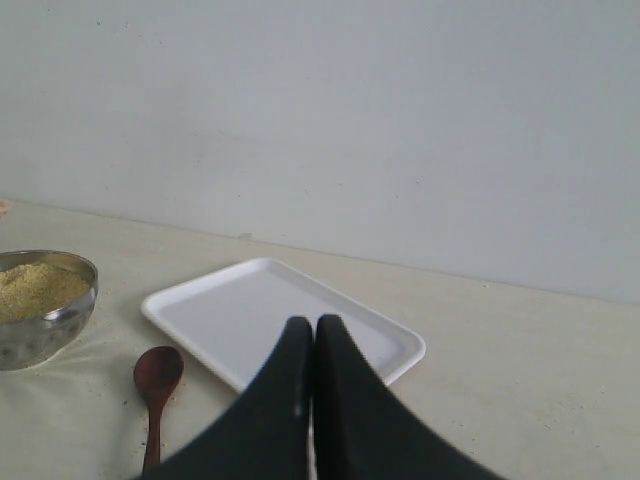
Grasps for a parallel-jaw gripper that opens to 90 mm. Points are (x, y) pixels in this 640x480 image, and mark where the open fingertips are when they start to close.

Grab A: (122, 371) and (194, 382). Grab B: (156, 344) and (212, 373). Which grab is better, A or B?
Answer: A

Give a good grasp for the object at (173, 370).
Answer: [[122, 375], [193, 380]]

